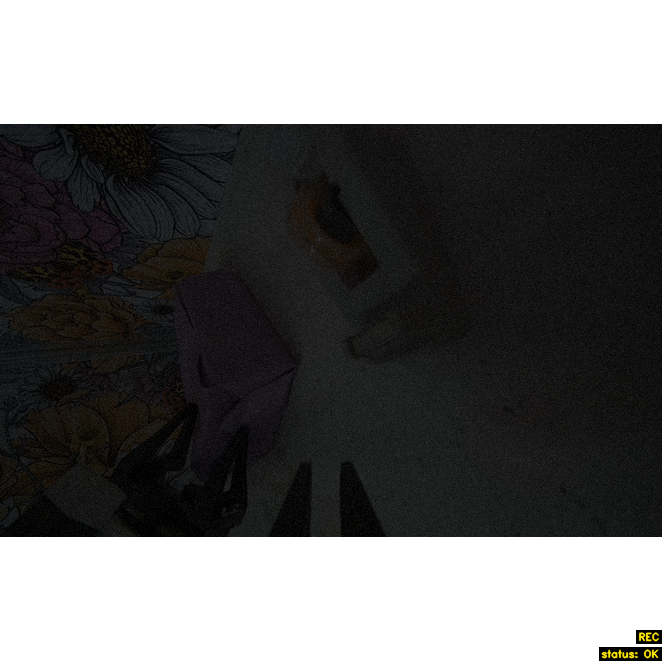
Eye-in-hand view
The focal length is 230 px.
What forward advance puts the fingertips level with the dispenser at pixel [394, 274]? 4.4 centimetres
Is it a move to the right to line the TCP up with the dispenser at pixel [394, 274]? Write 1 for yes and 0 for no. 1
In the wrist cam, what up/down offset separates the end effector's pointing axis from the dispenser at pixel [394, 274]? up by 6.6 centimetres
